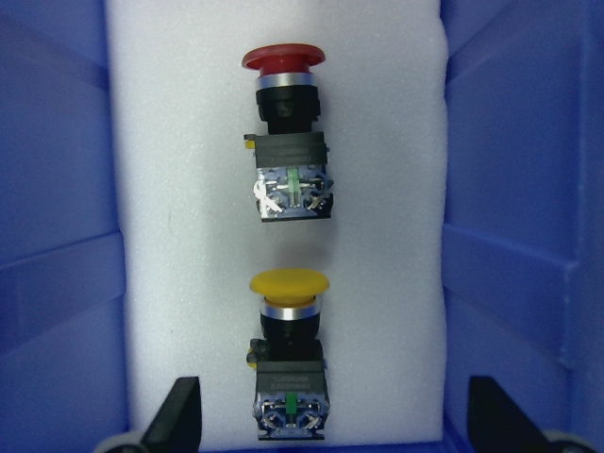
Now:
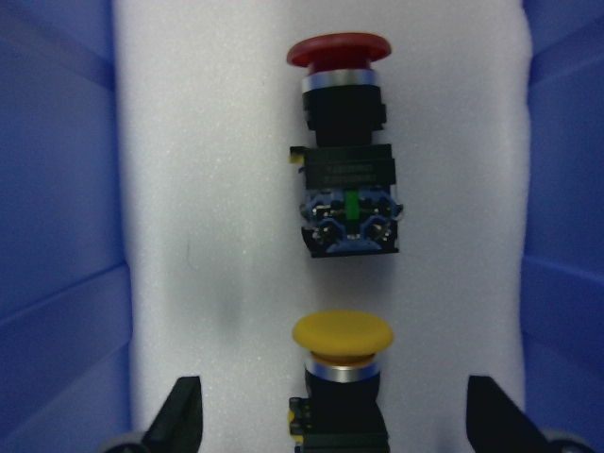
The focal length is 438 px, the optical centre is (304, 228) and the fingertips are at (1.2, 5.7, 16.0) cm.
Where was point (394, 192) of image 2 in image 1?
[327, 171]
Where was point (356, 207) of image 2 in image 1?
[296, 182]
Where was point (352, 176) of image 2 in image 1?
[292, 157]
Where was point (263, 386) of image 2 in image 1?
[231, 330]
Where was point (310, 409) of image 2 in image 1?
[266, 345]
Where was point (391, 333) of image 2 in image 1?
[327, 282]
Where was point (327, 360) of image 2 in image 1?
[276, 303]
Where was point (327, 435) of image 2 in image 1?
[275, 362]
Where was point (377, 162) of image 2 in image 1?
[311, 146]
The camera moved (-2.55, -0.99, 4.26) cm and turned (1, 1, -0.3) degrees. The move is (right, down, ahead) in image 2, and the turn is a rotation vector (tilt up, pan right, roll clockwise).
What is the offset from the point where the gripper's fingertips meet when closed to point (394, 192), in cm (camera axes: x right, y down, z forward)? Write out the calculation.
In image 1: (327, 171)
Lens distortion: small
Without the rotation = (327, 171) rotated by (-1, -1, 0.3) degrees = (320, 179)
Shift in x = 320 - 394 = -74 px
Pixels from centre = 320 - 304 = 16 px
Depth = (focal length * move right - pixels from centre * move ahead) / shift = (438 * (-2.55) - 16 * 4.26) / (-74) = (-1116.9 - 68.16) / (-74) = -1185.06 / (-74) = 16.0 cm
Right of the camera = (x - centre x) * depth / focal length = (394 - 304) * 16.0 / 438 = 3.3 cm
Down from the camera = (y - centre y) * depth / focal length = (192 - 228) * 16.0 / 438 = -1.3 cm
Offset = (right, down, depth) - fingertips = (3.3, -1.3, 16.0) - (1.2, 5.7, 16.0) = (2.1, -7.0, 0.0) cm
If I closed now, would that point be between the fingertips? no
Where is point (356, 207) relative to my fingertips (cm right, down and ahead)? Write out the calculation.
In image 1: (296, 182)
Lens distortion: small
Without the rotation = (296, 182) rotated by (-1, -1, 0.3) degrees = (289, 190)
Shift in x = 289 - 356 = -67 px
Pixels from centre = 289 - 304 = -15 px
Depth = (focal length * move right - pixels from centre * move ahead) / shift = (438 * (-2.55) - (-15) * 4.26) / (-67) = (-1116.9 - (-63.9)) / (-67) = -1053 / (-67) = 15.7 cm
Right of the camera = (x - centre x) * depth / focal length = (356 - 304) * 15.7 / 438 = 1.9 cm
Down from the camera = (y - centre y) * depth / focal length = (207 - 228) * 15.7 / 438 = -0.8 cm
Offset = (right, down, depth) - fingertips = (1.9, -0.8, 15.7) - (1.2, 5.7, 16.0) = (0.7, -6.5, -0.3) cm
If I closed now, would that point be between the fingertips? no
